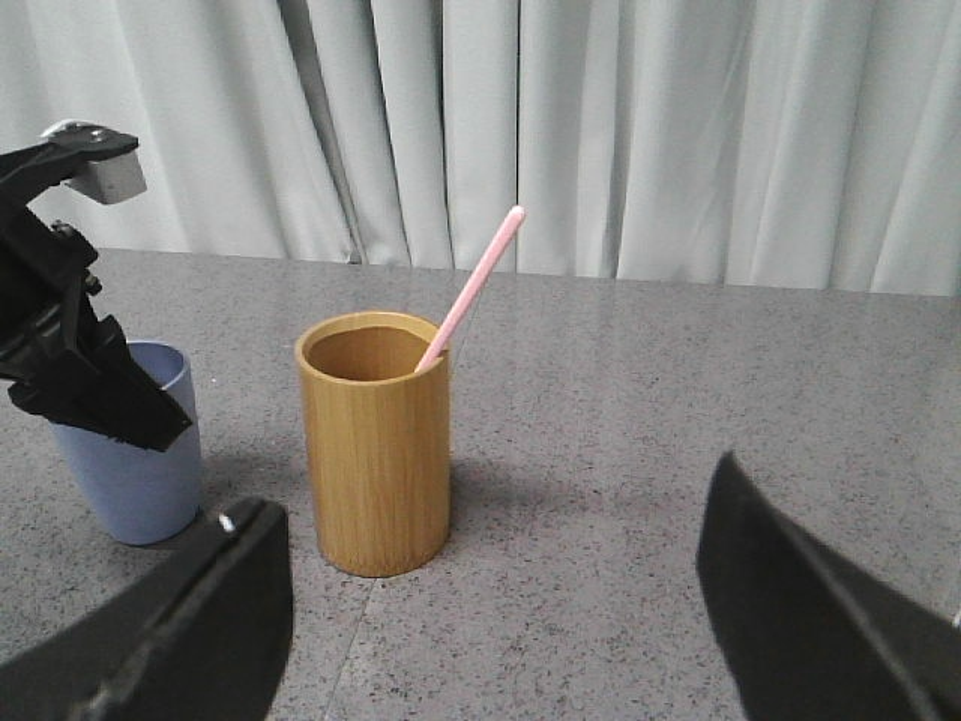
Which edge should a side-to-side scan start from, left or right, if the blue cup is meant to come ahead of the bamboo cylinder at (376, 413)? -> left
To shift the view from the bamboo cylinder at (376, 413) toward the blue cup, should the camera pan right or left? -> left
